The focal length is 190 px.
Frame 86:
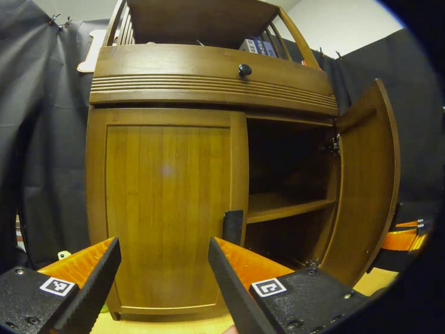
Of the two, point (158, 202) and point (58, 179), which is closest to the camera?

Point (158, 202).

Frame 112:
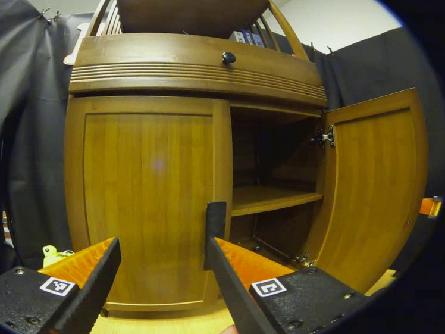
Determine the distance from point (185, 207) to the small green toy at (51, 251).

38 cm.

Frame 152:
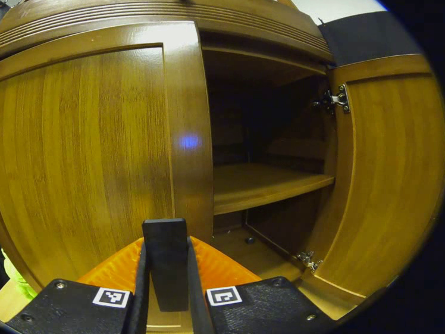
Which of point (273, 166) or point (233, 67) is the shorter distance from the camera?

Point (233, 67).

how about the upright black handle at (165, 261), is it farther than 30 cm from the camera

No.

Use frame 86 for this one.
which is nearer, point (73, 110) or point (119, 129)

Point (119, 129).

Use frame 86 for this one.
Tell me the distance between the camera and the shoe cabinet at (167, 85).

28 cm.

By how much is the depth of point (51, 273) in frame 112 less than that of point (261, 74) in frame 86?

28 cm.

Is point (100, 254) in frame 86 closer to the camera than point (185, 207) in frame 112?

Yes.

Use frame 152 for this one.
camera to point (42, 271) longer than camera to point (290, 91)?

No.

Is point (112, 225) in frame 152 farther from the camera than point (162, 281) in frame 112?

No.

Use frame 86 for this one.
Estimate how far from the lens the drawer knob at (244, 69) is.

31 cm.

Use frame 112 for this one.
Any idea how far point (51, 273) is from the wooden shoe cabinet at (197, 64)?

35 cm.

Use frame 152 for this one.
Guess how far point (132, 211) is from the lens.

16 cm.

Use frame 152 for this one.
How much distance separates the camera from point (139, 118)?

15 cm.

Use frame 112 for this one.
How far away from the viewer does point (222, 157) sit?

30 cm.

